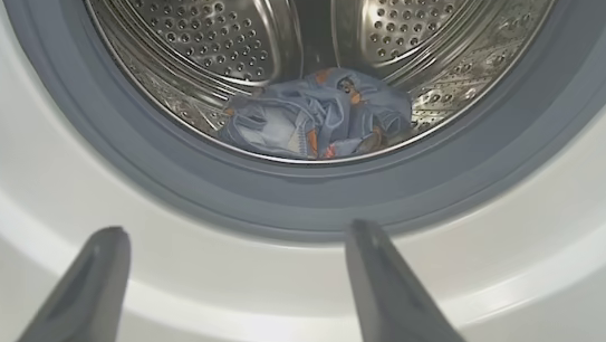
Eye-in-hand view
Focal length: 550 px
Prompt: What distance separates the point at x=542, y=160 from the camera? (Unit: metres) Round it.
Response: I'd estimate 0.33 m.

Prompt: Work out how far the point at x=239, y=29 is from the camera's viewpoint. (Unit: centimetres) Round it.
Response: Approximately 65 cm.

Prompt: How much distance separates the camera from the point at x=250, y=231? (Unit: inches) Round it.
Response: The camera is 14 in from the point at x=250, y=231.

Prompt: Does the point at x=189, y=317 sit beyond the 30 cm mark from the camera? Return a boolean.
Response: True

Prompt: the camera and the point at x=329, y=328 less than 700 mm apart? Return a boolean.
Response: True

